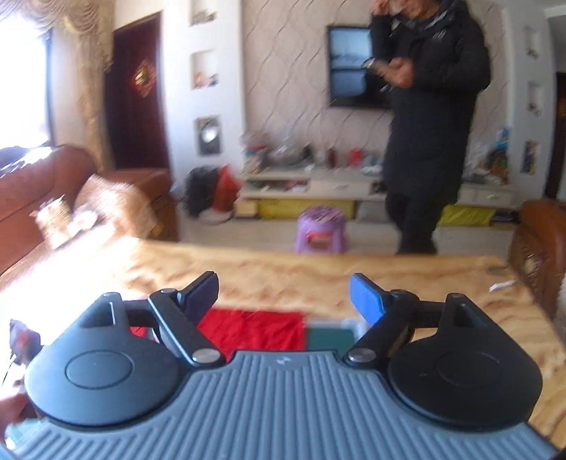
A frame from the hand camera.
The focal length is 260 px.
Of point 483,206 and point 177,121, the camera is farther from point 177,121.
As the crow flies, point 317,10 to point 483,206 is seven feet.
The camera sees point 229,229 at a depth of seven feet.
